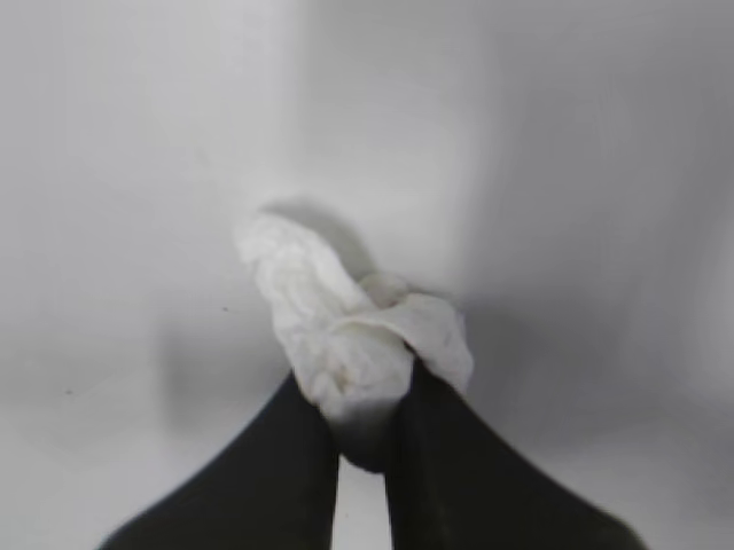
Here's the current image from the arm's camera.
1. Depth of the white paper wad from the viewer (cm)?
10.7
